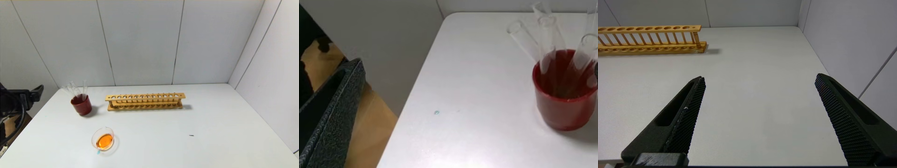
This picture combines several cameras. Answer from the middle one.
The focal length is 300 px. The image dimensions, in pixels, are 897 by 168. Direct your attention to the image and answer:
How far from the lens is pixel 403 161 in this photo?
46.8 cm

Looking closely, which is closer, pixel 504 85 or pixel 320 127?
pixel 320 127

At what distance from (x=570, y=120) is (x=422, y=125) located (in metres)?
0.232

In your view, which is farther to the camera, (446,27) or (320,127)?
(446,27)

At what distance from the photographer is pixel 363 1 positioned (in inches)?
28.81

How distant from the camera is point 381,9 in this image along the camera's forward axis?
0.735m

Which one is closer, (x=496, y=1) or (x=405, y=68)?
(x=496, y=1)

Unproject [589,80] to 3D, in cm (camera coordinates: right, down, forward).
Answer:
(17.6, -0.4, 36.2)

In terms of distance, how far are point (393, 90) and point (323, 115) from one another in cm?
104.8

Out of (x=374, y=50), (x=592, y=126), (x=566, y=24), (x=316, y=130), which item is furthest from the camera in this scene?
(x=374, y=50)

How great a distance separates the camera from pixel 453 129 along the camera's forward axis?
47.4 cm

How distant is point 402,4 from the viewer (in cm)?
69.5

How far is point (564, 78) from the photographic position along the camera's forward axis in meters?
0.406

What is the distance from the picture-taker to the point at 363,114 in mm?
1670

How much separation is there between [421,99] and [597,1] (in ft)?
1.169

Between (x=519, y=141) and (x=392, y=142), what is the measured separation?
0.206 m

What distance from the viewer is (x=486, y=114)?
0.473m

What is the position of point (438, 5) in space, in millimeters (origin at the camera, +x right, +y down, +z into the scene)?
(-21, -174, 658)

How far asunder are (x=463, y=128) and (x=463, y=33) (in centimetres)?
21.8

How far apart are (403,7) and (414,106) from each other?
0.287 m

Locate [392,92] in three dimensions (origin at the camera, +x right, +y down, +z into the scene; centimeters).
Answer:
(-21.3, 2.9, 113.9)

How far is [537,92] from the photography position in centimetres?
37.6

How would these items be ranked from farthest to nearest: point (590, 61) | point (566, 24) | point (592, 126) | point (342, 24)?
point (342, 24) > point (566, 24) > point (592, 126) > point (590, 61)
